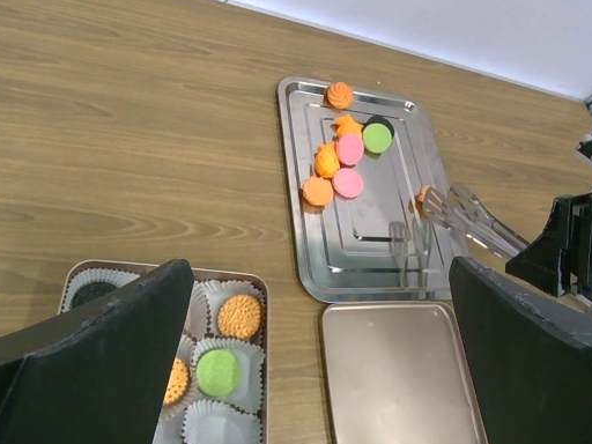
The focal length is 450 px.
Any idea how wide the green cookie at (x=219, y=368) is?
4.0 cm
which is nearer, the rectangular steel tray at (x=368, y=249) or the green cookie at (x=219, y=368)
The green cookie
